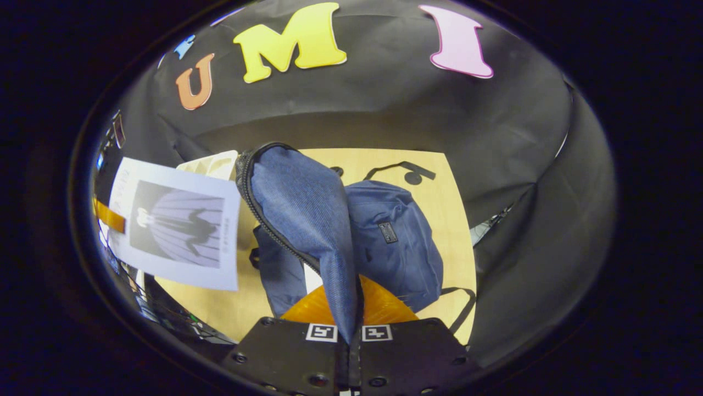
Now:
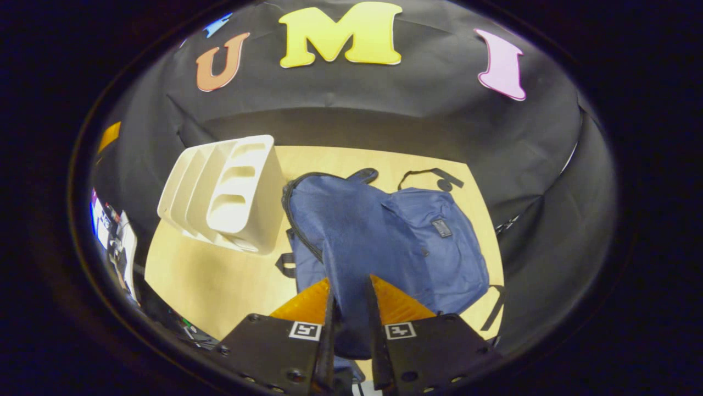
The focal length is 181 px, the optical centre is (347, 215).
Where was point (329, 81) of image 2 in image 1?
[287, 89]
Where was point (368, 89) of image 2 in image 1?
[321, 92]
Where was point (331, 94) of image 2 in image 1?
[291, 102]
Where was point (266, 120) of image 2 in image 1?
[244, 131]
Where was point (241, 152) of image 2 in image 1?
[217, 167]
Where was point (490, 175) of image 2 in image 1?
[472, 164]
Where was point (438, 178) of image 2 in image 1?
[406, 171]
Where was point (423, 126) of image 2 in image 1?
[384, 120]
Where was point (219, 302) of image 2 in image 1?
[209, 290]
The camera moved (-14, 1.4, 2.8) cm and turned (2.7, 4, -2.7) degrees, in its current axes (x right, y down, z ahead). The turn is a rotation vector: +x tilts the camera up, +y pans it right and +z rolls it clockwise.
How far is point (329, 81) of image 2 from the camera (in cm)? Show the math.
Match in image 1: (287, 89)
Lens distortion: too large to triangulate
Estimated depth ≈ 37.7 cm
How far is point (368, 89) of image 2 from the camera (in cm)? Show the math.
Match in image 1: (321, 92)
Lens distortion: too large to triangulate
Estimated depth ≈ 38.7 cm
